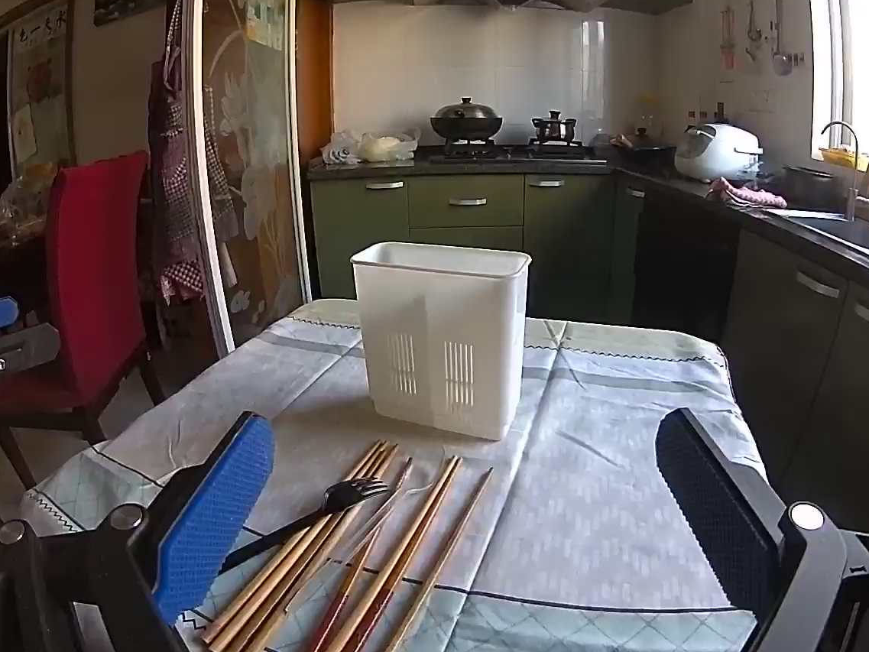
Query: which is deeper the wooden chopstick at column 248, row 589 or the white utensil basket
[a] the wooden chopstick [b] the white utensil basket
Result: [b]
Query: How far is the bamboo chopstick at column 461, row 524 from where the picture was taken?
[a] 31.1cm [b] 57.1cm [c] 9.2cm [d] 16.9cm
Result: [a]
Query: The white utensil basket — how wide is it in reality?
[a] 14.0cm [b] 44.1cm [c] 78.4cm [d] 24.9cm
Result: [a]
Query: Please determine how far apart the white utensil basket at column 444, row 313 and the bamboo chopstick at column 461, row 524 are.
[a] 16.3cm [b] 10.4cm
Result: [a]
